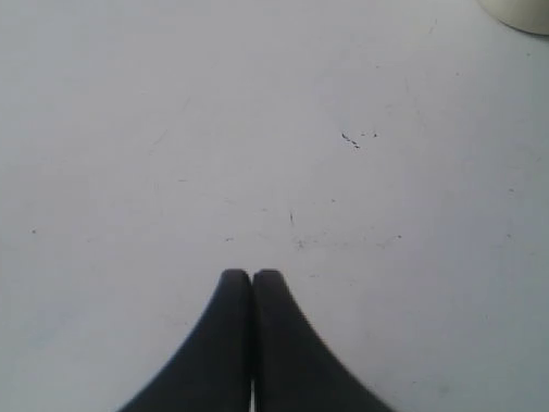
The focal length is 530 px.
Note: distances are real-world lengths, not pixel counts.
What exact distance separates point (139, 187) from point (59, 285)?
63 millimetres

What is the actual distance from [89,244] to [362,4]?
277mm

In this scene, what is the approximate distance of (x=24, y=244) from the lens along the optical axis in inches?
9.43

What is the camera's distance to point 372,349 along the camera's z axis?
227 millimetres

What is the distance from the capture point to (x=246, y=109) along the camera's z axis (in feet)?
1.03

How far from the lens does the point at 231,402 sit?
71 mm

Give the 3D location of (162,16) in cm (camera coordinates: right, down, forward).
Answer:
(-7.9, -13.4, 36.7)

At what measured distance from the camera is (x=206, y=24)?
36.6 centimetres

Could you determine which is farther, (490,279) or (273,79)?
(273,79)

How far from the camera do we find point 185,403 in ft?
0.23

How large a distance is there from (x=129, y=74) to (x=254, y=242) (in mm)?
146

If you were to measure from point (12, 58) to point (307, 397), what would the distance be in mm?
322

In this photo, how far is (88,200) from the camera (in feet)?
0.85

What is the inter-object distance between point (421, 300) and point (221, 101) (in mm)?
159

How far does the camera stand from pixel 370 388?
217 millimetres

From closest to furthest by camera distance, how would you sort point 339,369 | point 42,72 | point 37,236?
point 339,369, point 37,236, point 42,72

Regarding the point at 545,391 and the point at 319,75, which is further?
the point at 319,75

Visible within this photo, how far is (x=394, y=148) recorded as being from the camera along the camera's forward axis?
30.5cm

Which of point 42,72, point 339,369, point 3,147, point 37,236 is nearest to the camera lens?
point 339,369

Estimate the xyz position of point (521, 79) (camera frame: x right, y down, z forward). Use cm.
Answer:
(16.1, -8.3, 35.9)

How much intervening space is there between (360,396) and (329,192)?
0.21m

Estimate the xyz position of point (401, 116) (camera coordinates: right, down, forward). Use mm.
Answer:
(76, -54, 323)
